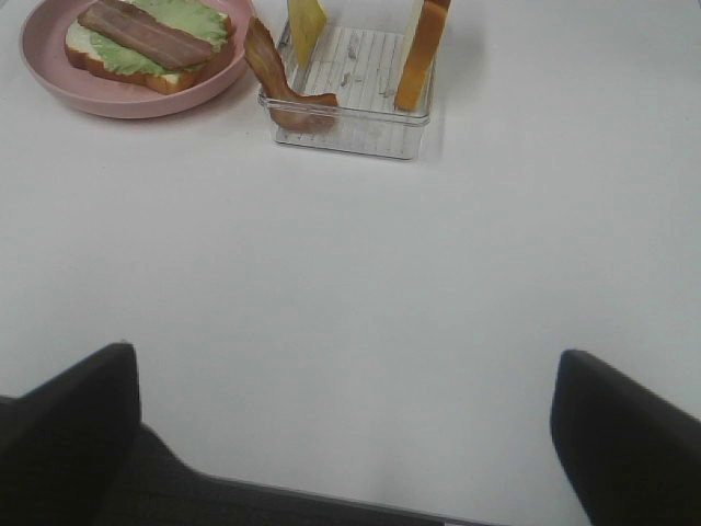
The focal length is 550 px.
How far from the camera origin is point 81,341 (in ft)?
1.152

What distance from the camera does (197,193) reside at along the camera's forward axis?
16.61 inches

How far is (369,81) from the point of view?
502 millimetres

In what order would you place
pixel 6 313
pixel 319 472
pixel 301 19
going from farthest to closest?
1. pixel 301 19
2. pixel 6 313
3. pixel 319 472

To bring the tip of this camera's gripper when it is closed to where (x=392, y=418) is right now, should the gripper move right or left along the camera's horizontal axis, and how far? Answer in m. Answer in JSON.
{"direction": "right", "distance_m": 0.024}

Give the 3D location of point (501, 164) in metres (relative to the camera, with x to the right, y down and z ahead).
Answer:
(0.122, -0.064, 0.447)

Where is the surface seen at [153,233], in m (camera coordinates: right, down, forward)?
(-0.143, -0.007, 0.399)

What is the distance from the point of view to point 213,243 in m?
0.395

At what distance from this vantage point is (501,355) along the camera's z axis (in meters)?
0.351

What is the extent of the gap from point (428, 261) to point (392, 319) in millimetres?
54

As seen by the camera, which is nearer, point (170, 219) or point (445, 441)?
point (445, 441)

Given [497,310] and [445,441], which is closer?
[445,441]

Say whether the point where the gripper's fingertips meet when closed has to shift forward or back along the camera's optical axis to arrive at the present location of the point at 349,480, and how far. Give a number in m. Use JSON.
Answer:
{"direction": "forward", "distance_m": 0.187}

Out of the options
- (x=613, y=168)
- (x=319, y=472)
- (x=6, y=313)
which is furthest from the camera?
(x=613, y=168)

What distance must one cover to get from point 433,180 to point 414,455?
211 mm

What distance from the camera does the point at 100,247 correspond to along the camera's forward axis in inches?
15.43

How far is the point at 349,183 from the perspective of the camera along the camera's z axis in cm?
43.1

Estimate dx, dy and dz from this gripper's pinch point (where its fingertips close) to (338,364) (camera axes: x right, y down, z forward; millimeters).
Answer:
(-8, 45, 225)

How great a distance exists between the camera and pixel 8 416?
3.32 inches

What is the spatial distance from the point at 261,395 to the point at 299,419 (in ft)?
0.092

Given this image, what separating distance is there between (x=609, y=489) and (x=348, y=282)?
0.284 meters

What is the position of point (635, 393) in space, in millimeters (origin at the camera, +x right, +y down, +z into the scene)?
(51, 27, 98)

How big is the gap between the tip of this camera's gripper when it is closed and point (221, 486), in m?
0.223

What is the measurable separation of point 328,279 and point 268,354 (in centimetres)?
6.6

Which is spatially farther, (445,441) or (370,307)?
(370,307)

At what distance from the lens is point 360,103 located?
485 mm

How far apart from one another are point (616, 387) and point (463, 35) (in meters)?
0.504
